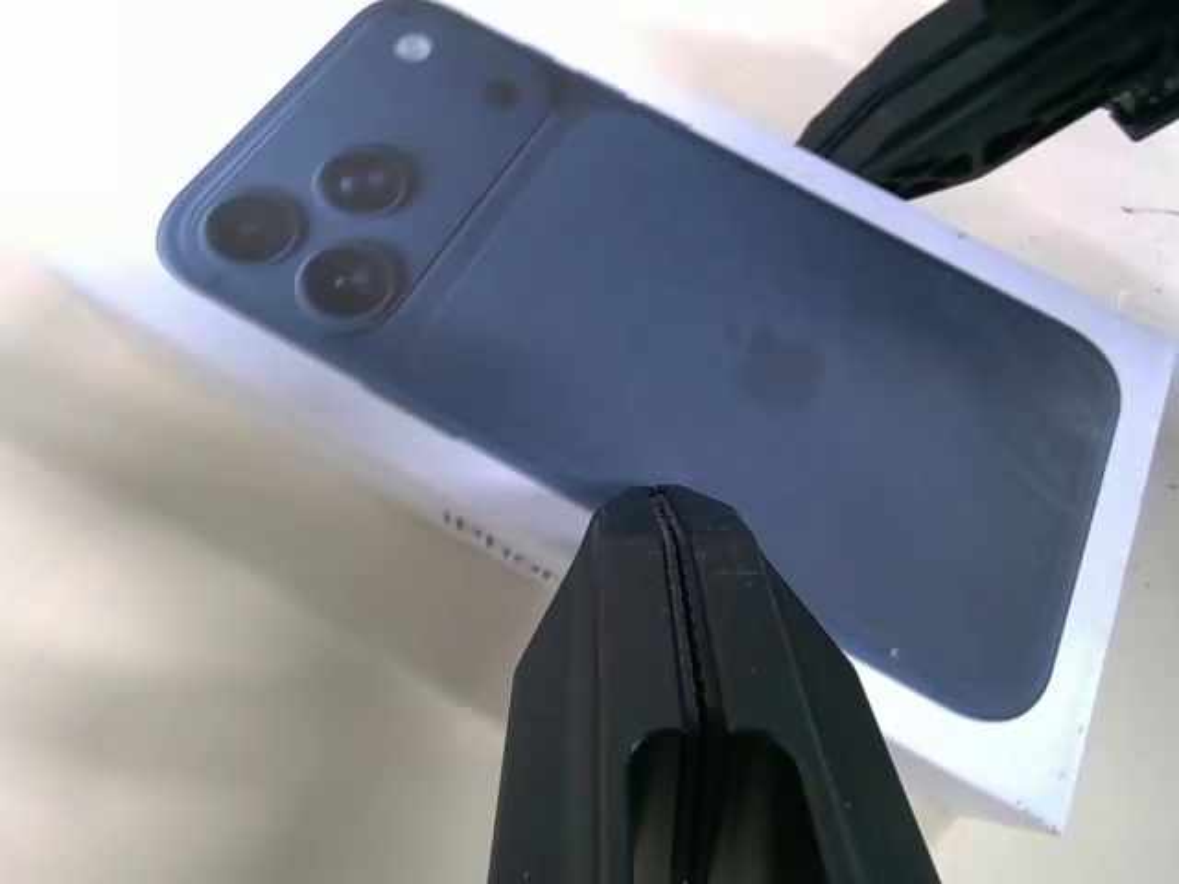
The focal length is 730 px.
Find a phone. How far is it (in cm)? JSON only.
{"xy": [546, 267], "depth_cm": 11.4}
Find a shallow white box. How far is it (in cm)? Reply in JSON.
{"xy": [984, 768], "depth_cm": 9.4}
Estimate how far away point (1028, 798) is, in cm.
9.2
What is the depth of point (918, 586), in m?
0.102
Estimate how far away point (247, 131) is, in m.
0.119
